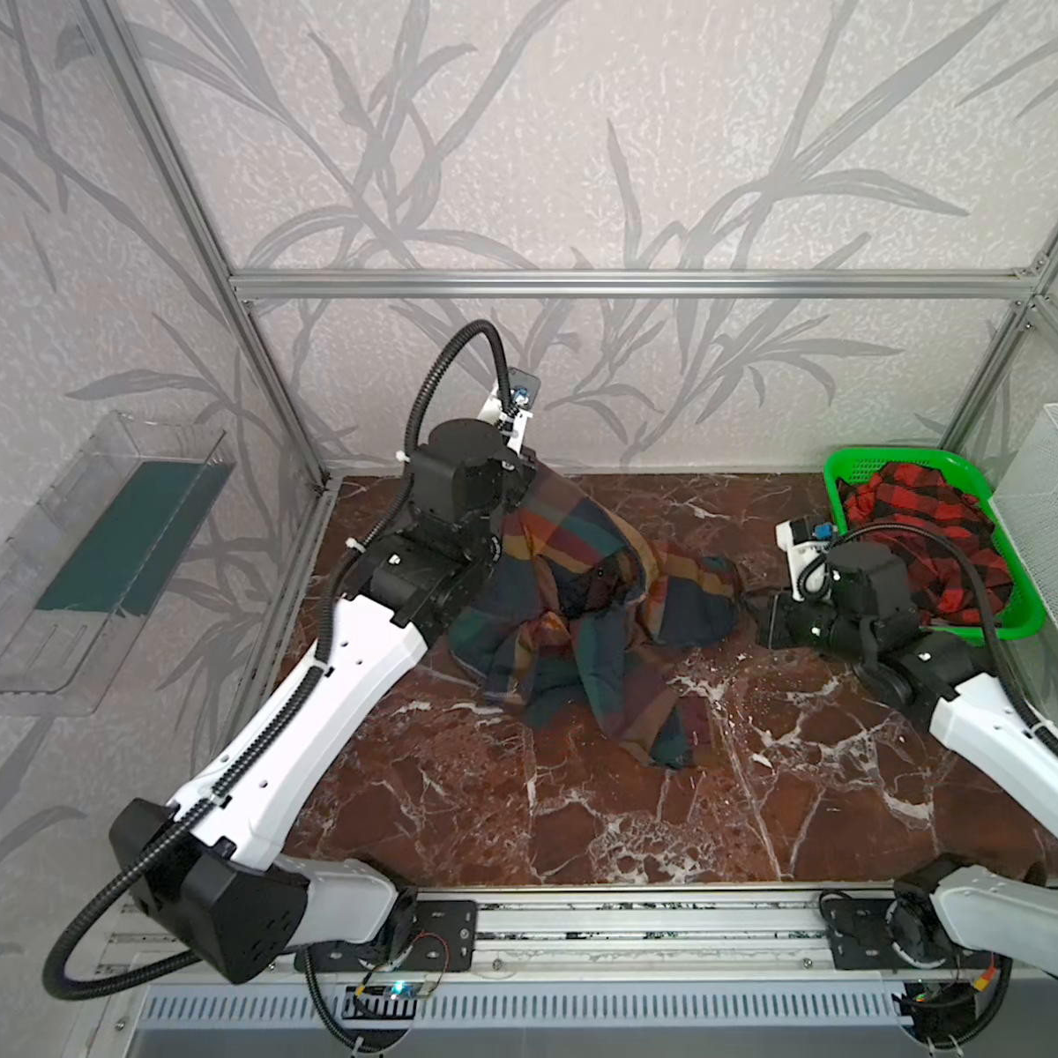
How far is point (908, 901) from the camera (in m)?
0.67
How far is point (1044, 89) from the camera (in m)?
0.80
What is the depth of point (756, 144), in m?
0.85
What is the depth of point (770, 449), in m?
1.26
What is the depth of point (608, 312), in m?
1.03
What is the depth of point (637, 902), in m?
0.80
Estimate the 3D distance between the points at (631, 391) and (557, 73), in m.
0.49
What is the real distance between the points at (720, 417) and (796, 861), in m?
0.74
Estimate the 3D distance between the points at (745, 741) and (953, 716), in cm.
41.6
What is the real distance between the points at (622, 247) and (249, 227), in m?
0.53
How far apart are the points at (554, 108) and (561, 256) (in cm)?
19.2
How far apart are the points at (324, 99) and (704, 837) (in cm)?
104.2
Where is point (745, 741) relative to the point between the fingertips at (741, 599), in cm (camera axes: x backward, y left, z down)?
-10.4, -2.9, 21.0
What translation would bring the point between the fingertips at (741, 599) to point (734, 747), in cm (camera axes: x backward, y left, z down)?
-10.2, -1.3, 21.8
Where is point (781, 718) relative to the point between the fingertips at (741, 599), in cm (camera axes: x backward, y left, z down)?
-13.4, -8.8, 18.7
